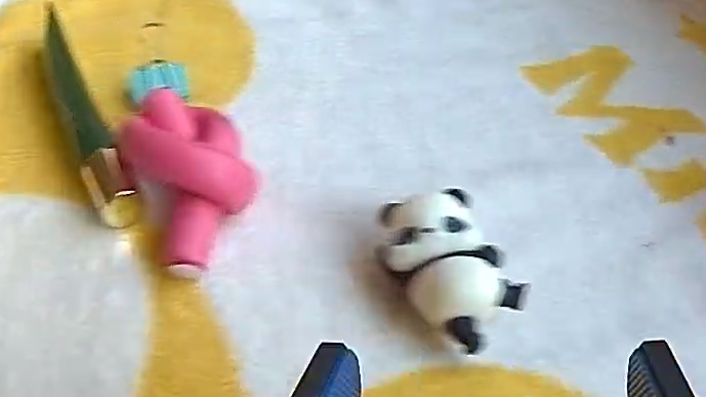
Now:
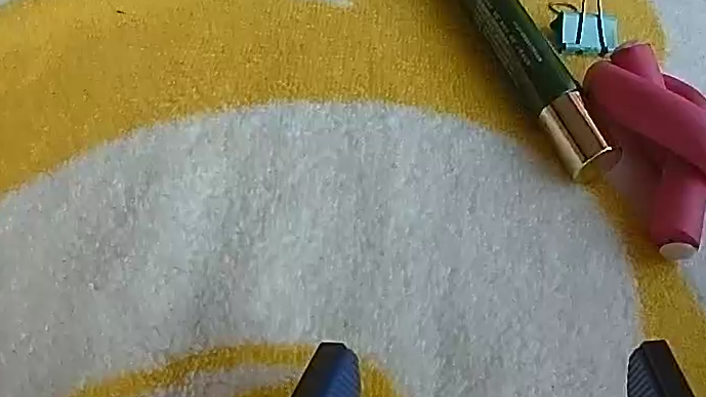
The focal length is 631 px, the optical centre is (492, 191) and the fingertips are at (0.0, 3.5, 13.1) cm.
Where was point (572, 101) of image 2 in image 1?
[105, 158]
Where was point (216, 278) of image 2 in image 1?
out of view
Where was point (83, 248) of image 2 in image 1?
out of view
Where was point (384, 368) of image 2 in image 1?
out of view
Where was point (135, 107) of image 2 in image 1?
out of view
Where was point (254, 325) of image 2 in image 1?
out of view
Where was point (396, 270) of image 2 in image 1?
out of view
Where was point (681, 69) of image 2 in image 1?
[257, 92]
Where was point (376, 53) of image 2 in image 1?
out of view
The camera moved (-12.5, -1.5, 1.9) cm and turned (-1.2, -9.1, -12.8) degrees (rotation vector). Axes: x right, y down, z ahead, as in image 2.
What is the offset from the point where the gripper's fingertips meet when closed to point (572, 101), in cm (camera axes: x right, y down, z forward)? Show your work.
In image 1: (105, 158)
Lens distortion: too large to triangulate
Estimated depth ~ 19.1 cm
Right of the camera = (x - centre x) * depth / focal length = (572 - 492) * 19.1 / 631 = 2.4 cm
Down from the camera = (y - centre y) * depth / focal length = (101 - 191) * 19.1 / 631 = -2.7 cm
Offset = (right, down, depth) - fingertips = (2.4, -2.7, 19.1) - (0.0, 3.5, 13.1) = (2.4, -6.2, 6.0) cm
Would closing now pinch that exact spot? no
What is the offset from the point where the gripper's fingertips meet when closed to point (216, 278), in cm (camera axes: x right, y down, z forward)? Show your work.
In image 1: out of view, so can't triangulate
Estimated depth ~ 13.8 cm
Right of the camera ~ -6.5 cm
Down from the camera ~ 2.1 cm
Offset = (right, down, depth) - fingertips = (-6.5, 2.1, 13.8) - (0.0, 3.5, 13.1) = (-6.5, -1.4, 0.7) cm
Would closing now pinch that exact spot? no
